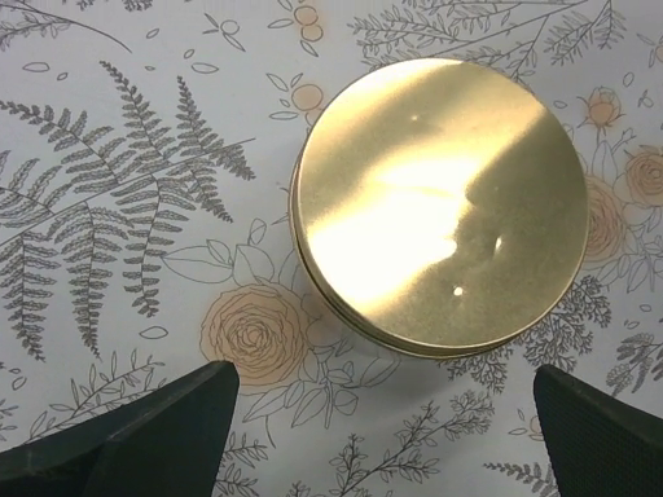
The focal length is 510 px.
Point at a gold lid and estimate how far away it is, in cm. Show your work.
Position in the image: (440, 212)
Opposite edges: (332, 102), (544, 313)
Apparent size = √((544 − 332)² + (313 − 102)²) = 299 px
True size ≈ 7.9 cm
Depth = focal length × true size ÷ apparent size = 510 × 7.9 ÷ 299 = 13.5 cm
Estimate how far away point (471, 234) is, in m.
0.135
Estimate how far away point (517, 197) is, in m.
0.138
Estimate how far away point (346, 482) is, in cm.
18.7
